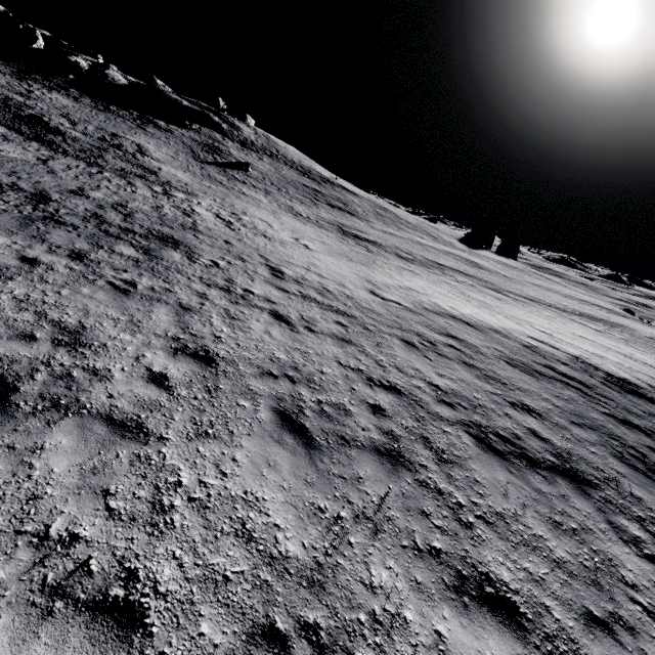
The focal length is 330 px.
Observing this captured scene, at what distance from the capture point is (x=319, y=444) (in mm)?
5328

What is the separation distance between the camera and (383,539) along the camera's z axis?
13.8ft

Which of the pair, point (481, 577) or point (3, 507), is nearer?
point (3, 507)

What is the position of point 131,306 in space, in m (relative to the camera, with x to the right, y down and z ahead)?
(-4.46, -0.48, 7.46)

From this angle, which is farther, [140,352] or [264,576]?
[140,352]

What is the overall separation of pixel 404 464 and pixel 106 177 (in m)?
23.2

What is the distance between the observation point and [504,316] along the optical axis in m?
18.5

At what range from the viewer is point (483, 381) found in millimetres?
9445

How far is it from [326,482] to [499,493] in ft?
10.2

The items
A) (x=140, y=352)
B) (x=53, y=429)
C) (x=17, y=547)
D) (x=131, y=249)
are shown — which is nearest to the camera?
(x=17, y=547)

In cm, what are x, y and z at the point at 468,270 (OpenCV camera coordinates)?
(1489, -601, 3466)

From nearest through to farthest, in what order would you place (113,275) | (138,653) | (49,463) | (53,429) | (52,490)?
(138,653)
(52,490)
(49,463)
(53,429)
(113,275)

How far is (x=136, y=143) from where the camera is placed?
32188 mm

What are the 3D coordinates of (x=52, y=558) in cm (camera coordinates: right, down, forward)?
(-251, 211, 299)

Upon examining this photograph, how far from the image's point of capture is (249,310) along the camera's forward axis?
9.16 metres

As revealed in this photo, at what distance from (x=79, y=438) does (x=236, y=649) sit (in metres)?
3.01

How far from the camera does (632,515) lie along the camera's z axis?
20.3 feet

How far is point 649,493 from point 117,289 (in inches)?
507

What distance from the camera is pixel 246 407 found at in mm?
5574

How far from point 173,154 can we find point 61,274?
32869mm

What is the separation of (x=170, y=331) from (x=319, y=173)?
67720mm

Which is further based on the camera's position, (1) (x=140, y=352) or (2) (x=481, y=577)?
(1) (x=140, y=352)

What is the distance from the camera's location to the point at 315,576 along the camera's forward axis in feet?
11.7
